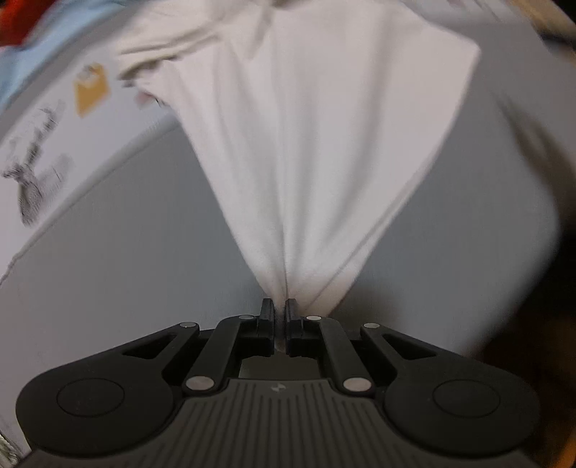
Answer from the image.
- Range to the point at (154, 135), in cm?
- 24.1 centimetres.
- Give the depth of the point at (236, 441) relative to the camera. Give it in cm.
- 4.1 centimetres.
- Depth estimate for the crumpled white cotton garment at (317, 144), please. Give it in cm.
- 17.9 centimetres.
- Quick one: depth of the point at (136, 165), in cm?
- 23.6 centimetres.
- Compare the depth of the point at (262, 138) and the point at (233, 327); which is closer to the camera?
- The point at (233, 327).
- Could you work out the distance between the point at (154, 135) and the crumpled white cotton garment at (317, 144), in cm?
- 17.3 centimetres.
- Give me the direct distance from the point at (262, 138) to the point at (316, 171). Give it in cm.
- 4.5 centimetres.
